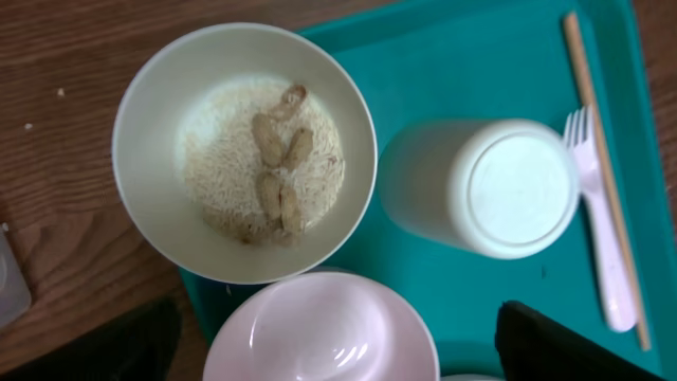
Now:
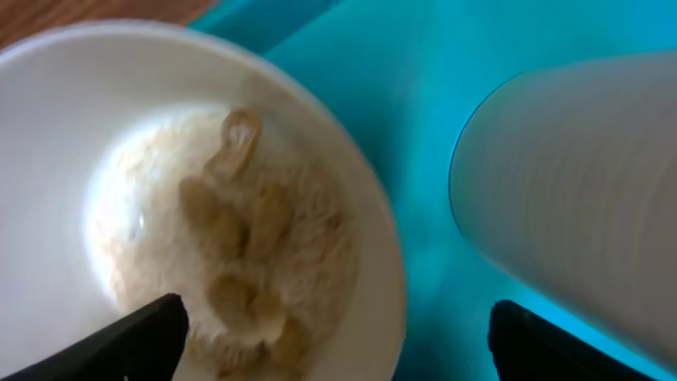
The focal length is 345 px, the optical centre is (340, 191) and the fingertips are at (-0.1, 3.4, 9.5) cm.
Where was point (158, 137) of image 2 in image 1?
[240, 90]
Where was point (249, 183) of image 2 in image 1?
[291, 126]
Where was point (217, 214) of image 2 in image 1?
[273, 138]
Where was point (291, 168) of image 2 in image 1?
[318, 124]
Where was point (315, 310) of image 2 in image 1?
[313, 206]
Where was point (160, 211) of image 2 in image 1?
[232, 131]
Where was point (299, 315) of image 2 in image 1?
[303, 208]
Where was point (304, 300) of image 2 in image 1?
[308, 199]
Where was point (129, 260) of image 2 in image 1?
[201, 159]
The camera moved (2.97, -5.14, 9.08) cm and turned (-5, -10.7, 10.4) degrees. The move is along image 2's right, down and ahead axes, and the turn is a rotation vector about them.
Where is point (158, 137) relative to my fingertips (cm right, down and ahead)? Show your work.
In image 1: (240, 90)
Lens distortion: small
Without the rotation = (240, 90) rotated by (5, 10.7, -10.4) degrees = (286, 75)
Disparity in x = 286 - 158 = 128 px
Pixels from centre = 286 - 340 = -54 px
Depth = (focal length · move right - pixels from centre · move ahead) / disparity = (345 · 2.97 - (-54) · 9.08) / 128 = (1024.65 - (-490.32)) / 128 = 1514.97 / 128 = 11.8 cm
Right of the camera = (x - centre x) · depth / focal length = (158 - 340) · 11.8 / 345 = -6.2 cm
Down from the camera = (y - centre y) · depth / focal length = (137 - 191) · 11.8 / 345 = -1.8 cm
Offset = (right, down, depth) - fingertips = (-6.2, -1.8, 11.8) - (-0.1, 3.4, 9.5) = (-6.1, -5.2, 2.3) cm
If I closed now, would that point be between the fingertips? no
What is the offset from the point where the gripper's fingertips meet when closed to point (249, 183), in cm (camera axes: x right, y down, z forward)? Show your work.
In image 1: (291, 126)
Lens distortion: small
Without the rotation = (291, 126) rotated by (5, 10.7, -10.4) degrees = (341, 100)
Disparity in x = 341 - 249 = 92 px
Pixels from centre = 341 - 340 = 1 px
Depth = (focal length · move right - pixels from centre · move ahead) / disparity = (345 · 2.97 - 1 · 9.08) / 92 = (1024.65 - 9.08) / 92 = 1015.57 / 92 = 11.0 cm
Right of the camera = (x - centre x) · depth / focal length = (249 - 340) · 11.0 / 345 = -2.9 cm
Down from the camera = (y - centre y) · depth / focal length = (183 - 191) · 11.0 / 345 = -0.3 cm
Offset = (right, down, depth) - fingertips = (-2.9, -0.3, 11.0) - (-0.1, 3.4, 9.5) = (-2.8, -3.7, 1.5) cm
If I closed now, would that point be between the fingertips? no
